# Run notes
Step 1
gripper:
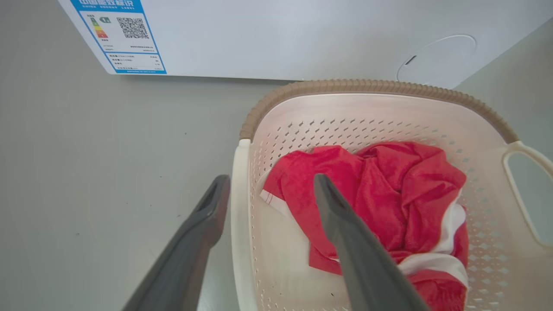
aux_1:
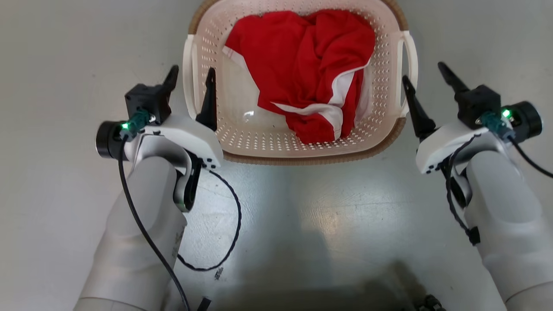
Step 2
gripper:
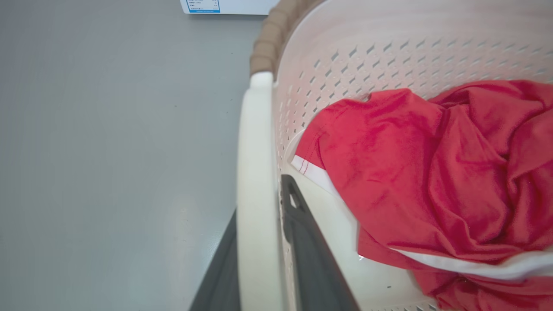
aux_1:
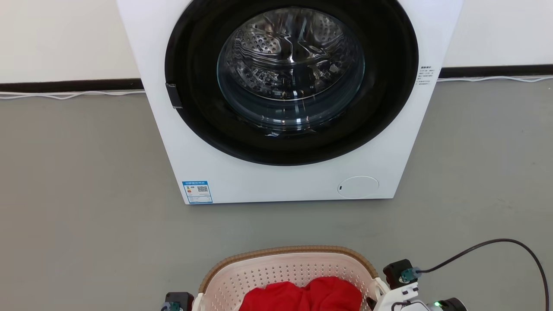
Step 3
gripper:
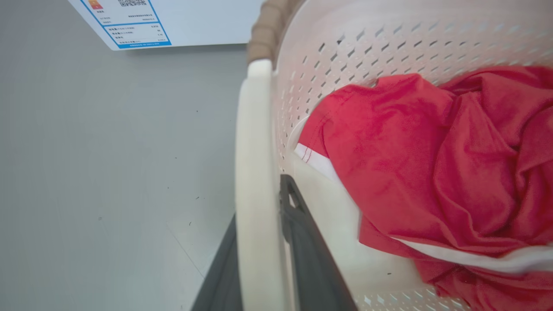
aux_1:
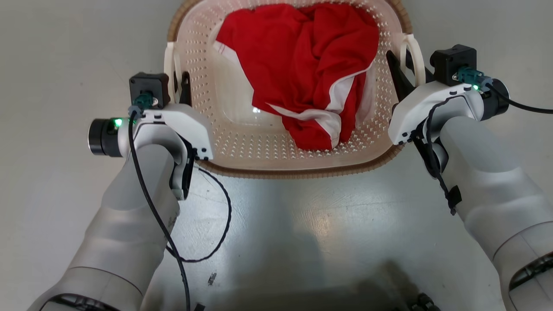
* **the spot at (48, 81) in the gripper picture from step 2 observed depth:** 42.2cm.
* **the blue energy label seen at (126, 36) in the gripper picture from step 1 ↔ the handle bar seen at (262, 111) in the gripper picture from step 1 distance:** 20.6cm.
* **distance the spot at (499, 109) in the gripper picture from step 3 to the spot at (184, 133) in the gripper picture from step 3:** 27.5cm.
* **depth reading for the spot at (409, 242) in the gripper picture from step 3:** 15.3cm.
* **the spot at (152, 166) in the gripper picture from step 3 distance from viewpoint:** 21.0cm.
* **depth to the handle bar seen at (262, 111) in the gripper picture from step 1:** 17.1cm.
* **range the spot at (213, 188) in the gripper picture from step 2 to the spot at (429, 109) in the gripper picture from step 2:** 35.3cm.
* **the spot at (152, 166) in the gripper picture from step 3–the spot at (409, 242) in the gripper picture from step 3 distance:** 23.6cm.
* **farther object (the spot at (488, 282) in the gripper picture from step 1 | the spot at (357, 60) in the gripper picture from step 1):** The spot at (357, 60) in the gripper picture from step 1.
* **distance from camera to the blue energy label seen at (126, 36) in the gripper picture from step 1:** 24.1cm.
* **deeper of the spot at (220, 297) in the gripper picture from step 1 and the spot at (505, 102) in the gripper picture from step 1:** The spot at (505, 102) in the gripper picture from step 1.
